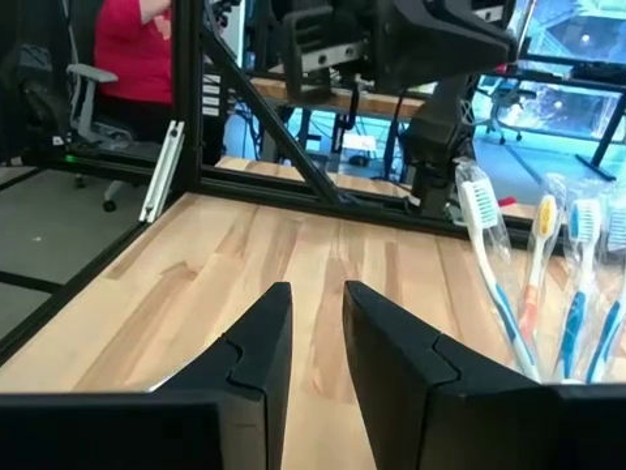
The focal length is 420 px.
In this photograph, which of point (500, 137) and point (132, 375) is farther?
point (500, 137)

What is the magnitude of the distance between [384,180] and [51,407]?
2.461 feet

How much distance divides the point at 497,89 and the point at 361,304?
452.7 centimetres

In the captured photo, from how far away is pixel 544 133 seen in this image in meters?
4.147

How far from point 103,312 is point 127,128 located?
1902 millimetres

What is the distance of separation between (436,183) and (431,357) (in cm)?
55.8

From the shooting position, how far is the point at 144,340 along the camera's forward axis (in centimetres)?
35.8

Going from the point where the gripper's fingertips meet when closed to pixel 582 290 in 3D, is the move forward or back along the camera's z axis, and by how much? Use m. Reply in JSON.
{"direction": "forward", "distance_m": 0.186}

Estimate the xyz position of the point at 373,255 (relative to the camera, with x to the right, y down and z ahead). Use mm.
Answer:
(75, 25, 544)

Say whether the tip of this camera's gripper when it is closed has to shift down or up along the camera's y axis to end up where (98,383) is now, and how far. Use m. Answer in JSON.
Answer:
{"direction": "down", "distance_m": 0.095}

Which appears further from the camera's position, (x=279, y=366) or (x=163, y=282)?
(x=163, y=282)

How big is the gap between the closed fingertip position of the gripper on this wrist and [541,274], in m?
0.255

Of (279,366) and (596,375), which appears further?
(596,375)

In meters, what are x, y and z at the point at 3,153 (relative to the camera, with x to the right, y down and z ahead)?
(-1.964, -0.516, 2.536)

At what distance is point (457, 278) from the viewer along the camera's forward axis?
0.519 meters

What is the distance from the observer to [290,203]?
0.626 m

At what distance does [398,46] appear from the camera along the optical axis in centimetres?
26.6

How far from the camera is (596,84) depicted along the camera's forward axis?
3.783 metres

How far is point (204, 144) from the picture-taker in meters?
0.616

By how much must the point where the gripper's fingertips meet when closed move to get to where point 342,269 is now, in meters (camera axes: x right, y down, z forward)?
(0.030, 0.023, 0.393)

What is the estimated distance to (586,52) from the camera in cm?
396.0

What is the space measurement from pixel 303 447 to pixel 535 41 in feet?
15.199

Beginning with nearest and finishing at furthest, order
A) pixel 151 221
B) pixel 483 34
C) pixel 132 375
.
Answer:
pixel 483 34
pixel 132 375
pixel 151 221

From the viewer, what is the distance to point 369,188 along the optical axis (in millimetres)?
723

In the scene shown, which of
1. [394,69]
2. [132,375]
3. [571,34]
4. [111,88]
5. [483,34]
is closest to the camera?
[483,34]

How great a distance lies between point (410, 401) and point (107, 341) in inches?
13.63

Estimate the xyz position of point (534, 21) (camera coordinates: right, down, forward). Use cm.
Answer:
(198.9, -192.6, 392.2)
